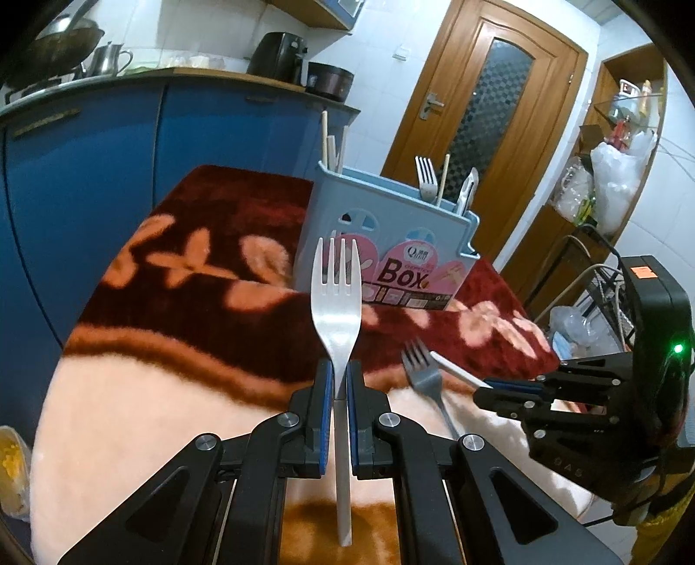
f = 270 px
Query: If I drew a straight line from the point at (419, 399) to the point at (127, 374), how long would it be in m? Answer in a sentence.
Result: They're about 0.214 m apart.
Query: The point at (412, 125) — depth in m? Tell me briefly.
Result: 1.262 m or so.
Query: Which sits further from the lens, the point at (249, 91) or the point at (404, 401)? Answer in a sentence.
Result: The point at (249, 91) is the more distant one.
